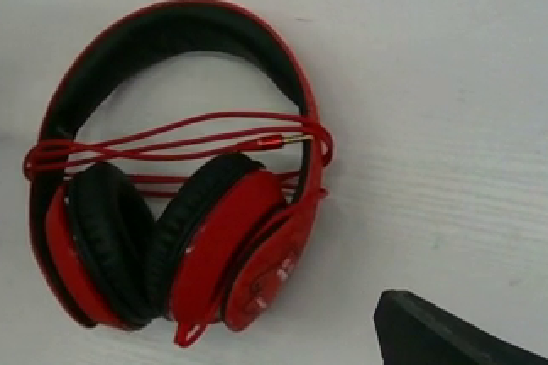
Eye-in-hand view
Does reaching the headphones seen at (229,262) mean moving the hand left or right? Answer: right
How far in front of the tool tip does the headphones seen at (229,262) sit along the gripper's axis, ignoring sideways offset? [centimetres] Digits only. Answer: 9.2
